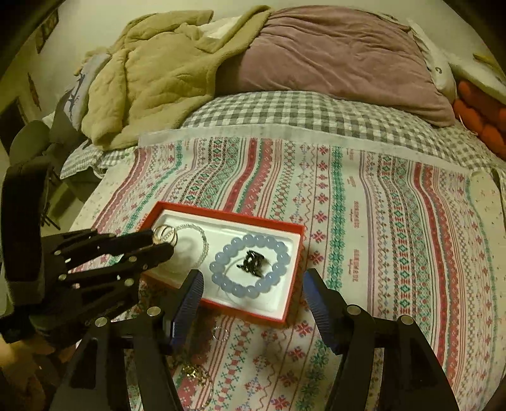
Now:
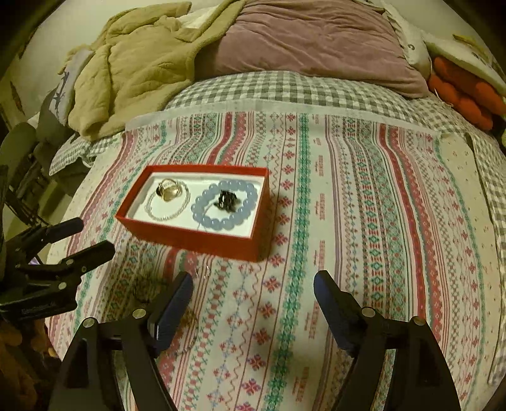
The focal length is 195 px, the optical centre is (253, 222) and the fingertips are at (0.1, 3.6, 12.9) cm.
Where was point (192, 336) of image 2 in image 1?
[207, 397]
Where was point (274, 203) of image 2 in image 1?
[304, 258]
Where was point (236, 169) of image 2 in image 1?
[264, 222]
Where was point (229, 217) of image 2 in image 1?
[255, 284]
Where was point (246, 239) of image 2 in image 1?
[276, 321]
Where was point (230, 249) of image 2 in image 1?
[254, 319]
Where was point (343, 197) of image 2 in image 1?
[378, 254]
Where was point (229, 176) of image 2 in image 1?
[255, 229]
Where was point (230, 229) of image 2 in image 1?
[255, 297]
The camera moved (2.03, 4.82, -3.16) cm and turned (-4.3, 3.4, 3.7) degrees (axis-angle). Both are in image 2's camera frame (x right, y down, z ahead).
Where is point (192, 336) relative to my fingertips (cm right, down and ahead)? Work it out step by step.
Match in image 1: (207, 397)
Lens distortion: too large to triangulate
Depth by eye ≈ 17.7 cm
Right of the camera ≈ -6.5 cm
Down from the camera ≈ 12.2 cm
From the fingertips = (right, down, depth) - fingertips = (-6.5, 12.2, 17.7) - (0.1, 3.6, 12.9) = (-6.6, 8.6, 4.8) cm
Would closing now pinch that exact spot? no
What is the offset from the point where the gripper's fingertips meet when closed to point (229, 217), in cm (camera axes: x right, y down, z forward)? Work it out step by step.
Match in image 1: (255, 284)
Lens distortion: small
Without the rotation = (255, 284) rotated by (4.3, -3.4, -3.7) degrees = (247, 268)
Disparity in y = 268 - 217 = 51 px
Pixels from centre = 268 - 222 = 46 px
Depth = (focal length × move down - pixels from centre × move ahead) / disparity = (195 × 4.82 - 46 × (-3.16)) / 51 = (939.9 - (-145.36)) / 51 = 1085.26 / 51 = 21.3 cm
Right of the camera = (x - centre x) × depth / focal length = (229 - 253) × 21.3 / 195 = -2.6 cm
Down from the camera = (y - centre y) × depth / focal length = (217 - 222) × 21.3 / 195 = -0.5 cm
From the fingertips = (right, down, depth) - fingertips = (-2.6, -0.5, 21.3) - (0.1, 3.6, 12.9) = (-2.7, -4.1, 8.4) cm
Would closing now pinch that exact spot? no
